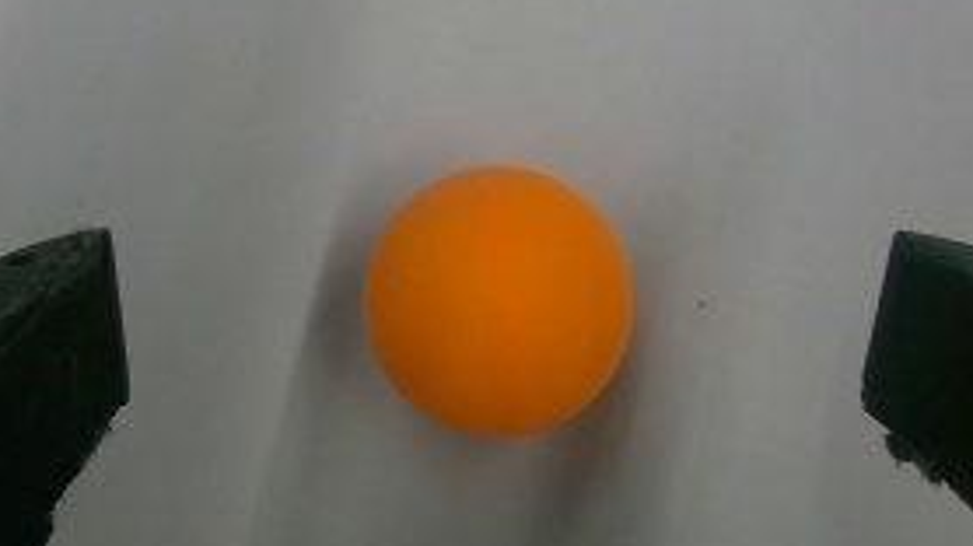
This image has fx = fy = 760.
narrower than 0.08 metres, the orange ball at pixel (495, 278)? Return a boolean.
true
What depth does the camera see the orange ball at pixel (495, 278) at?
4.2 inches
